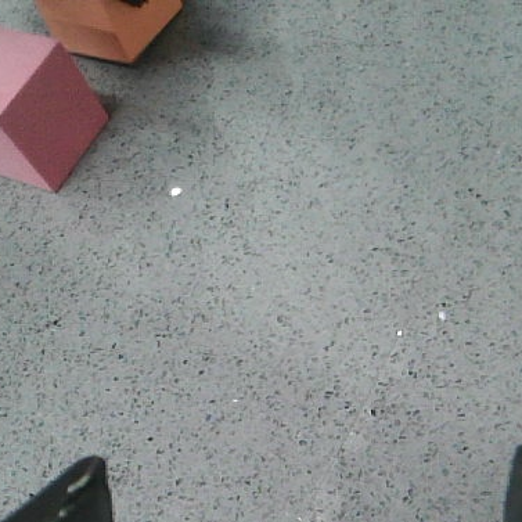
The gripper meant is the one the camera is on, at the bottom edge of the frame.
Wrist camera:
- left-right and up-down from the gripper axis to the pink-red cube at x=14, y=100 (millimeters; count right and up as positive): -155, +51
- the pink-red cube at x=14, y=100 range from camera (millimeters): 352
